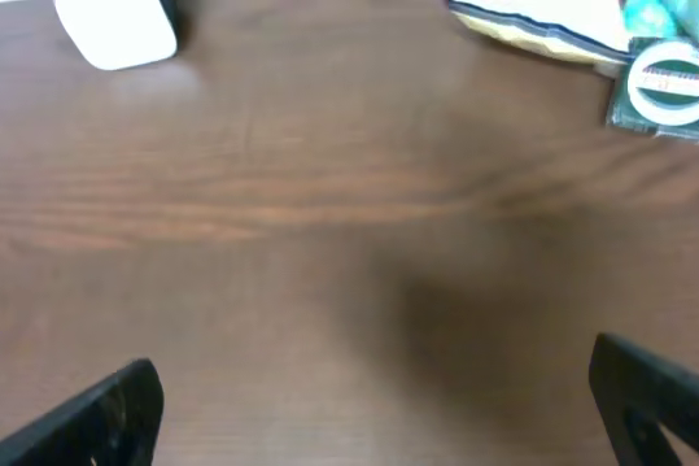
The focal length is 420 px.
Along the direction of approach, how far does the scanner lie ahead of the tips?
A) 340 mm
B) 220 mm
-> A
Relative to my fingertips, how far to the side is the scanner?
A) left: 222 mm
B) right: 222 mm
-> A
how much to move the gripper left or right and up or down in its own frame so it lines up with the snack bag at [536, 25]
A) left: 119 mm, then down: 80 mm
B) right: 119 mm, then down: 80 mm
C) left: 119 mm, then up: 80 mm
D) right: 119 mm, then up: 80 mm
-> D
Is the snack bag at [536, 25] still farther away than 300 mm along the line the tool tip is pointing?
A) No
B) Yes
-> A
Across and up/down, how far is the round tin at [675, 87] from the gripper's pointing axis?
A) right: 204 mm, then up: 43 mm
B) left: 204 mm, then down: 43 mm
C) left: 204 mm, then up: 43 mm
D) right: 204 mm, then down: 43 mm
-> A
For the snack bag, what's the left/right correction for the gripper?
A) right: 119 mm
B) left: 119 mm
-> A
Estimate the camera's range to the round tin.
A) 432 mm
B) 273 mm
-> B
